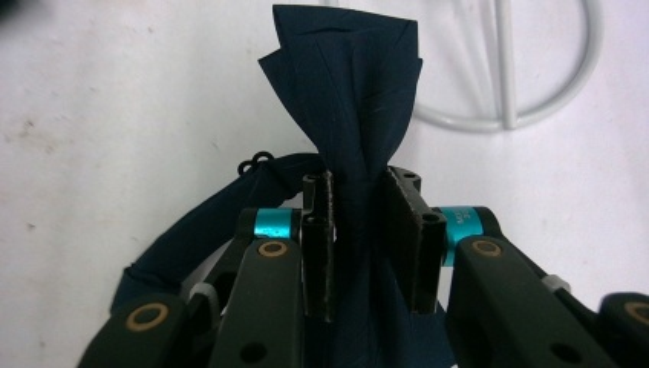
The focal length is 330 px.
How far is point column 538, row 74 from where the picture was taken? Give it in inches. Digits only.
6.3
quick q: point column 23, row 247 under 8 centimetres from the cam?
No.
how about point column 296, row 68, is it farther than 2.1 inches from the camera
Yes.
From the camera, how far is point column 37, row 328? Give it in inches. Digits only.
4.6
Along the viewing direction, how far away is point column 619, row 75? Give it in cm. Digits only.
16.3
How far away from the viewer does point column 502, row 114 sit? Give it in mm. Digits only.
151
